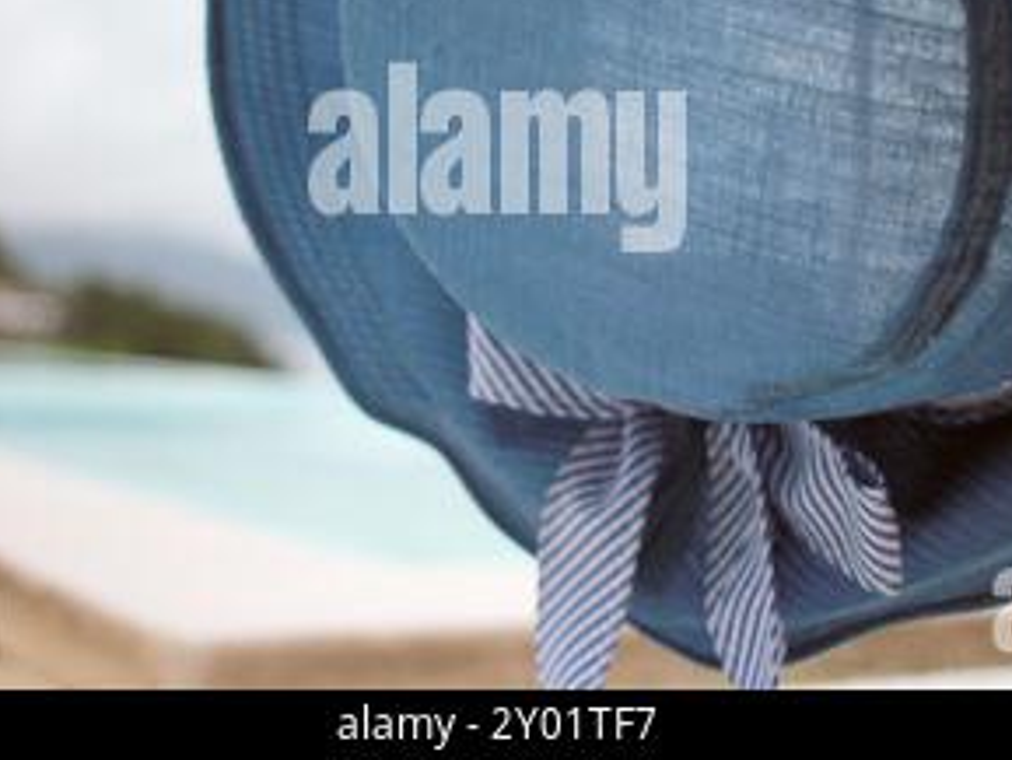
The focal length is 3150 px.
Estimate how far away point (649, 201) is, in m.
0.714
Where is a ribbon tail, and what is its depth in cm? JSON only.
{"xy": [593, 548], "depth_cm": 80.5}
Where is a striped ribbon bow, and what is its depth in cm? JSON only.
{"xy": [733, 520], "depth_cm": 81.7}
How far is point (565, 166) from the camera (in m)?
0.714
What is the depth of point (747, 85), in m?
0.695
